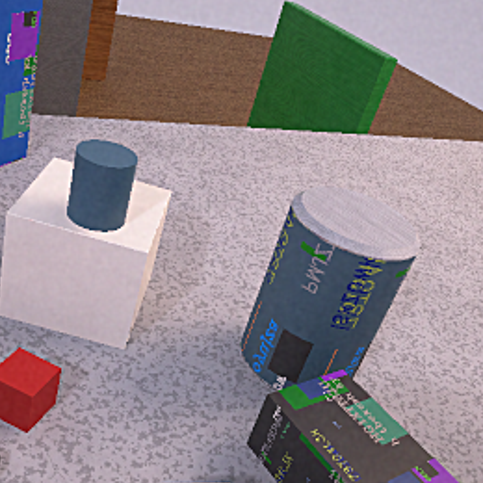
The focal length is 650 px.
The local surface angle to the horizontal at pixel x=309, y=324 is 90 deg.
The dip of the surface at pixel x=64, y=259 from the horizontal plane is 90 deg.
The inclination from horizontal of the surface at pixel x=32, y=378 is 1 deg.
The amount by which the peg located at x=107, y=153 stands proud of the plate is 3.9 centimeters.
